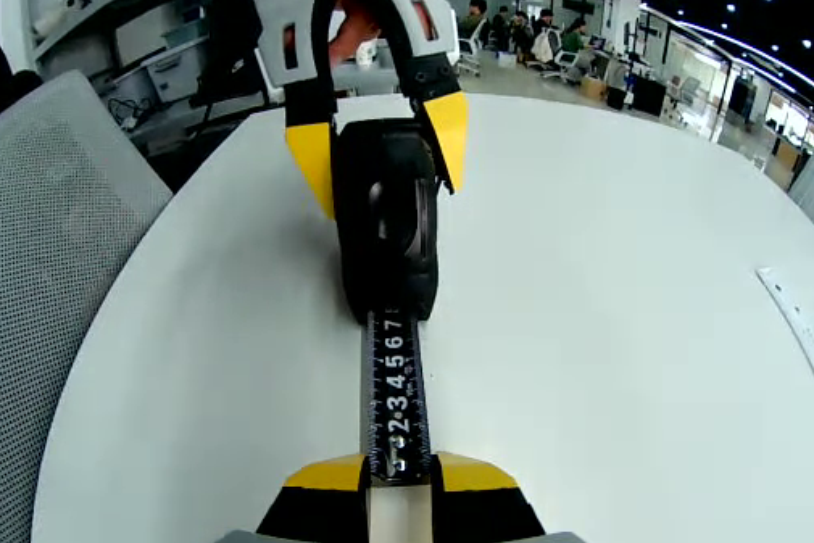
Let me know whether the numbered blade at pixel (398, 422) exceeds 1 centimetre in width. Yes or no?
Yes.
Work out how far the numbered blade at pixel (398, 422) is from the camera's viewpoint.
Roughly 123 millimetres.
